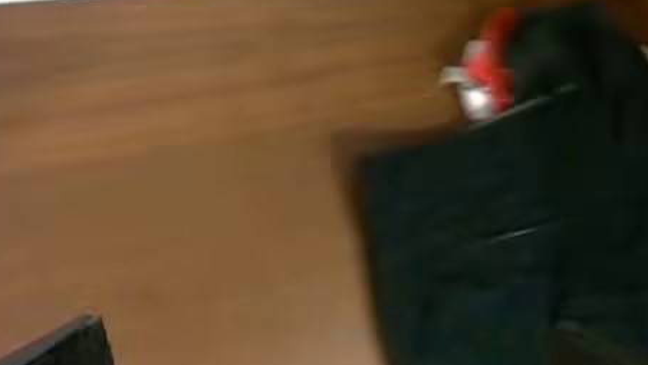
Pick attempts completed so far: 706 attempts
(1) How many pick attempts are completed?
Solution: 706 pick attempts have been completed so far.
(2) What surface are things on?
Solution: They are on a brown, wood-like surface.
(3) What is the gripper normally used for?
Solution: grasping and holding objects
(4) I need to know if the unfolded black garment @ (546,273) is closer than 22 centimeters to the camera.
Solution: No
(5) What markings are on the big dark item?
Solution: It has a few thin, pale lines on it.
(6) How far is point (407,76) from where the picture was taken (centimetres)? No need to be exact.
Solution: I'd say 45 centimeters.
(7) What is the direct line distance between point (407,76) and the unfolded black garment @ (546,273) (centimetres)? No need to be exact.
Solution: ~22 centimeters
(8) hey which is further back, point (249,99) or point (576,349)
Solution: Point (249,99) sits farther back.
